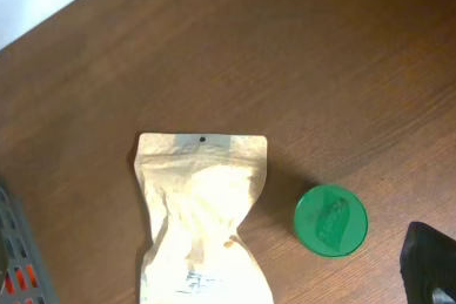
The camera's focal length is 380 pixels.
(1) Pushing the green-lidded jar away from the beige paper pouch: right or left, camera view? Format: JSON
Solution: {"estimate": "right"}
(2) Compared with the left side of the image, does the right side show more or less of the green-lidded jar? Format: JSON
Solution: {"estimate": "more"}
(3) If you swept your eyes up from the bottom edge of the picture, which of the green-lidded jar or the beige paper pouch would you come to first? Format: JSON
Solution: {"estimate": "the green-lidded jar"}
